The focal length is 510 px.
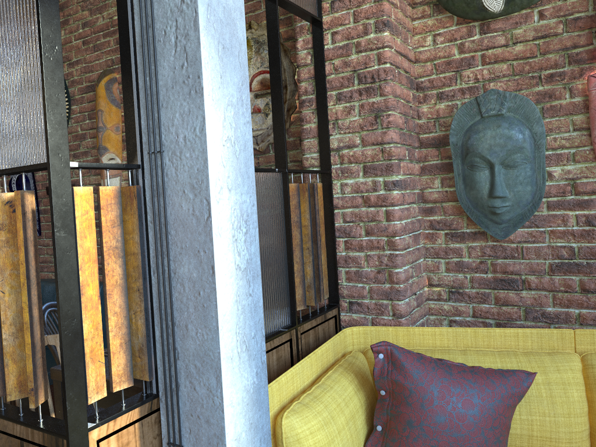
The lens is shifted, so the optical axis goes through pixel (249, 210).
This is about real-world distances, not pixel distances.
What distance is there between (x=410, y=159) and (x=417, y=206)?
0.75 ft

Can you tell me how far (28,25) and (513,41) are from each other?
1.93 metres

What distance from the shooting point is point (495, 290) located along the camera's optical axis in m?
2.27

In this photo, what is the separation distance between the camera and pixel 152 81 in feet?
4.18

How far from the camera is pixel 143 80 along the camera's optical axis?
1.29 metres

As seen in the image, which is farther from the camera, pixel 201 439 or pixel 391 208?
pixel 391 208

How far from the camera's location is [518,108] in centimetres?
209

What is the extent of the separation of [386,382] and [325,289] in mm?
570

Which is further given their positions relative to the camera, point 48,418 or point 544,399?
point 544,399

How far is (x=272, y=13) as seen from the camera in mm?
1942

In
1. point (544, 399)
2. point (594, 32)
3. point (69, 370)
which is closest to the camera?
point (69, 370)

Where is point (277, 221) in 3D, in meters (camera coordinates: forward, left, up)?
(1.91, -0.10, -0.04)

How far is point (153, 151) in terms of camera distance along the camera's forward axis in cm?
127

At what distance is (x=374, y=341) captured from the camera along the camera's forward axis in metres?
2.12

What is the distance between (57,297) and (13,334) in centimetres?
24

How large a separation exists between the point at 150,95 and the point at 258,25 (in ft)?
5.55

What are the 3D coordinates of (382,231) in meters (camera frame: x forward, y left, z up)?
(2.16, -0.56, -0.09)

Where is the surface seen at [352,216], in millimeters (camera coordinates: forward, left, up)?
(2225, -447, -28)

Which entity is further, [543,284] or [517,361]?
[543,284]

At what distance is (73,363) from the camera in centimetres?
112

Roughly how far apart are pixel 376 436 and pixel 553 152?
135 cm

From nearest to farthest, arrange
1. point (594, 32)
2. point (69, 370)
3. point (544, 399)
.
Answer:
point (69, 370)
point (544, 399)
point (594, 32)

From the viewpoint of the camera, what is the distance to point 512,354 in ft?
6.20
